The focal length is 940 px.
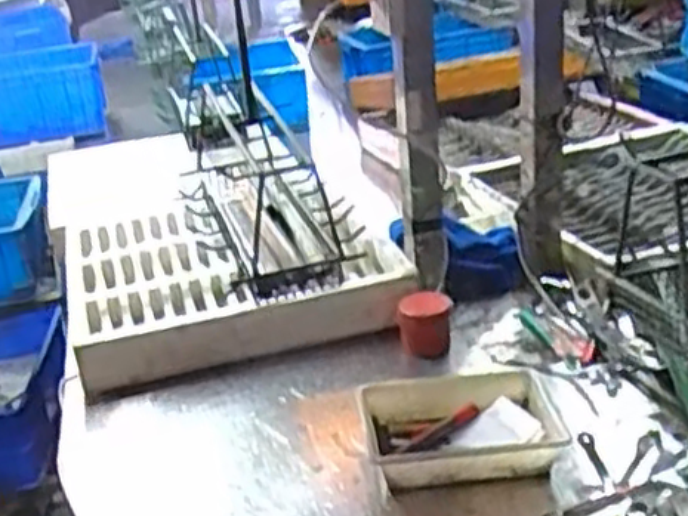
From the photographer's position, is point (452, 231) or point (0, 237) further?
point (0, 237)

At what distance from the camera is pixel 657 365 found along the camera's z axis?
129.7 cm

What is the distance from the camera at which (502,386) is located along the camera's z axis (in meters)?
1.24

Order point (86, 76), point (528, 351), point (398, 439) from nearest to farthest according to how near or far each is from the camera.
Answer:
point (398, 439) < point (528, 351) < point (86, 76)

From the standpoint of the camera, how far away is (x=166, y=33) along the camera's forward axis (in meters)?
2.28

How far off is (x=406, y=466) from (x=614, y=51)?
92.3 centimetres

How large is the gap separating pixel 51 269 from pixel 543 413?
40.46 inches

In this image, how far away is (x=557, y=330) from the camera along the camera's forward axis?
1.44m

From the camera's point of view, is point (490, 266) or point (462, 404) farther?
point (490, 266)

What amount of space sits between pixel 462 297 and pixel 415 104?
52.8 cm

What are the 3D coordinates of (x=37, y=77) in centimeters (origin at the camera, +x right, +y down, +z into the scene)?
(-80.8, -47.7, 246.3)

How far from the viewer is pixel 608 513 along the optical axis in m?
1.06

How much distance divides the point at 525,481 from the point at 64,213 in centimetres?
109.1

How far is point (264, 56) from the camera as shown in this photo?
2588 mm

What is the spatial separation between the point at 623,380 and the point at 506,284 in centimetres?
35.5

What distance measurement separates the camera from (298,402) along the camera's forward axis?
1.30 m

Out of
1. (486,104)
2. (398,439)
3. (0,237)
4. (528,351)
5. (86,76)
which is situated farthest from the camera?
(86,76)

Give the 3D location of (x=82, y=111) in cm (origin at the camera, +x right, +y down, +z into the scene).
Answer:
(-72.4, -40.5, 258.5)

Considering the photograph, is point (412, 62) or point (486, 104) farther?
point (486, 104)

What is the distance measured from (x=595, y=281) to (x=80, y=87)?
5.321ft

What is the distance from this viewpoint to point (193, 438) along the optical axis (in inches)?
49.36

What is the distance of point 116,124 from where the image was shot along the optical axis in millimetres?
2818

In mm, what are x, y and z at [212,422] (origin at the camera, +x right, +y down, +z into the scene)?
(-180, 225, 1284)
